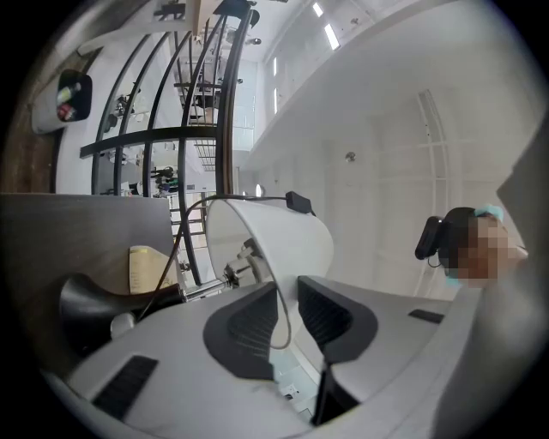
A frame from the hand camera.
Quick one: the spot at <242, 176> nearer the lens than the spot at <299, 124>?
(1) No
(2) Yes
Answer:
1
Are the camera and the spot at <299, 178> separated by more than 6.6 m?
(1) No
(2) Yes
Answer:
1
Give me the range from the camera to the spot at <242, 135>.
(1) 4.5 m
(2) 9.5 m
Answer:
1
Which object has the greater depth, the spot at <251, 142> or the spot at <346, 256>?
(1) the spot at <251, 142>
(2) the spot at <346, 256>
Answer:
1
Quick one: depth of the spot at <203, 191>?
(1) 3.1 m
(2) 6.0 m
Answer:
2
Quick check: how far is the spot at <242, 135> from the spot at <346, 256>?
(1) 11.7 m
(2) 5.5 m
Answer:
2
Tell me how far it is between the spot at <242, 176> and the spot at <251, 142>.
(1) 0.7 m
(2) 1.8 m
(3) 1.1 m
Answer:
2
